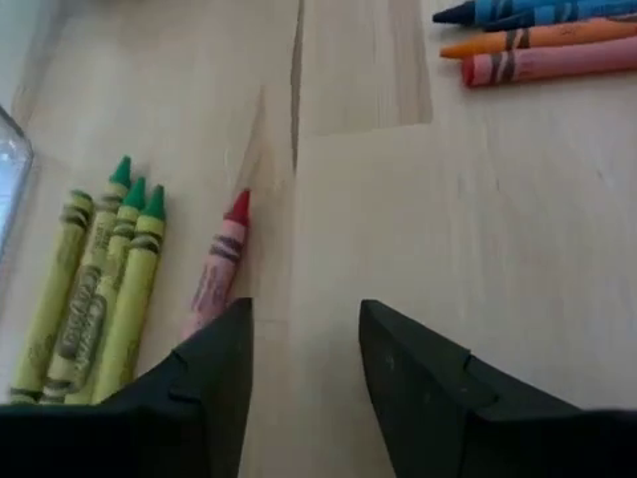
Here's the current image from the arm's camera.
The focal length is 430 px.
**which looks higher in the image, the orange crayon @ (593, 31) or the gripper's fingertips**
The orange crayon @ (593, 31).

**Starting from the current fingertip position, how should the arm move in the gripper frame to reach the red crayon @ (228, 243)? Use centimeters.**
Left by 2.2 cm, up by 1.1 cm and forward by 2.6 cm.

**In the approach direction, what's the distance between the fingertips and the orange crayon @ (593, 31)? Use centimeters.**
4.3 cm.

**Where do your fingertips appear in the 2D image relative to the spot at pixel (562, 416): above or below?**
Above.

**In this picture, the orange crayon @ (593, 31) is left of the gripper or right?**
Right.

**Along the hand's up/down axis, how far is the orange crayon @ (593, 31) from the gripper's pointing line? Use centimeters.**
Up by 7.1 cm.

